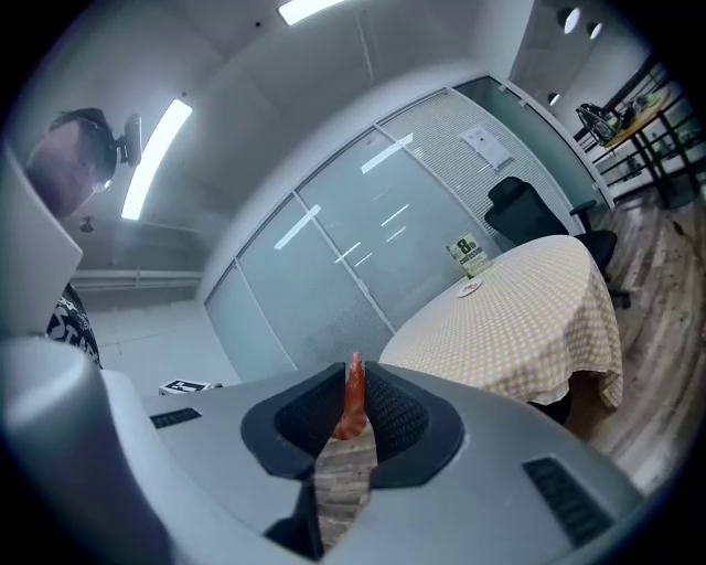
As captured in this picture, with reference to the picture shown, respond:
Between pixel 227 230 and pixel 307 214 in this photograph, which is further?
pixel 227 230

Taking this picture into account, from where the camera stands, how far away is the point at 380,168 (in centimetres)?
135.0

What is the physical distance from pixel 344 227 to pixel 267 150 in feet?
5.061

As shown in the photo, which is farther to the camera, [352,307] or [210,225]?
[210,225]

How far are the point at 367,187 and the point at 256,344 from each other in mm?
2091

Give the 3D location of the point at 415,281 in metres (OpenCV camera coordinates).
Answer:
(0.499, -0.003, 1.294)

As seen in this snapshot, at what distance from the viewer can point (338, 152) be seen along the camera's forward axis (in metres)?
1.447

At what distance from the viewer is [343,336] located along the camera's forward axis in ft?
4.795

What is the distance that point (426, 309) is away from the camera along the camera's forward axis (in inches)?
41.54

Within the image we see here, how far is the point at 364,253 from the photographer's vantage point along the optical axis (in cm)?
140.3

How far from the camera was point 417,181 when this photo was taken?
1.265 m

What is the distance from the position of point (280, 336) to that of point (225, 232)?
1.577 metres

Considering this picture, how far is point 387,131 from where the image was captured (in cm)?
131.1

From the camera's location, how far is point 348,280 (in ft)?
4.738

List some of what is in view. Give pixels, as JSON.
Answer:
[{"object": "orange-red shrimp", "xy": [355, 400]}]

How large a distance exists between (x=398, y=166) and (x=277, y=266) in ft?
5.017

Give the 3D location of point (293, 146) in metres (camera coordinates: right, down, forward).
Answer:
(-0.697, -1.606, 1.588)

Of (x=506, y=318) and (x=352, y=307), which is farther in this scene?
(x=352, y=307)
